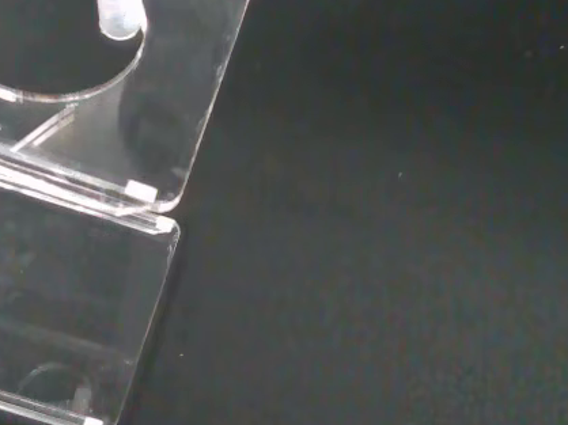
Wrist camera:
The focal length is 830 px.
The camera is separated from the spot at (154,321) by 0.349 meters.
Along the camera's viewing axis, the spot at (237,190) is 0.388 meters out.
Relative to the camera, the spot at (401,151) sits at a depth of 0.420 meters.
The spot at (303,245) lies at roughly 0.383 meters from the camera.
Of the spot at (264,52) and the spot at (112,246), the one nearer the lens is the spot at (112,246).
The spot at (387,341) has a depth from the camera of 0.371 meters.
The real-world distance between the spot at (112,246) and the spot at (154,321) is approximately 0.038 meters.
